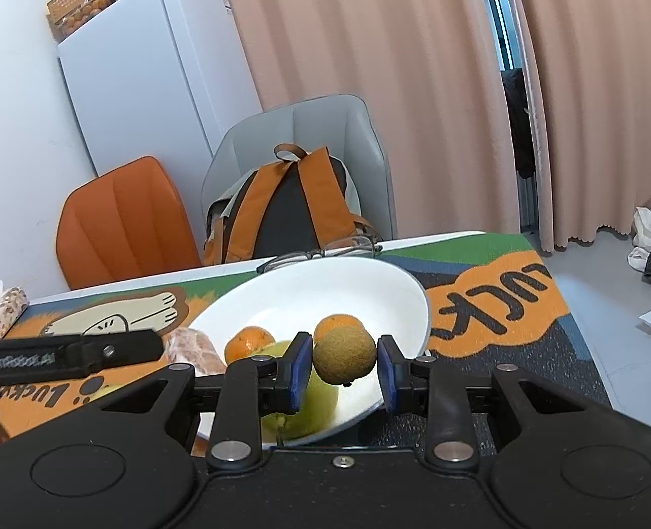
From the camera's viewpoint, the farther of pixel [375, 71] and pixel [609, 322] is pixel [375, 71].
The image puts pixel [579, 40] at a depth of 100 centimetres.
distance from pixel [514, 157] to pixel [579, 40] is roughly 59 centimetres
The estimated depth of pixel [112, 97] from the camera is 101 centimetres.
From the camera's viewpoint, the closer of pixel [315, 248] and pixel [237, 126] is pixel [315, 248].
In this image, the depth of pixel [514, 157] is roughly 139 centimetres.
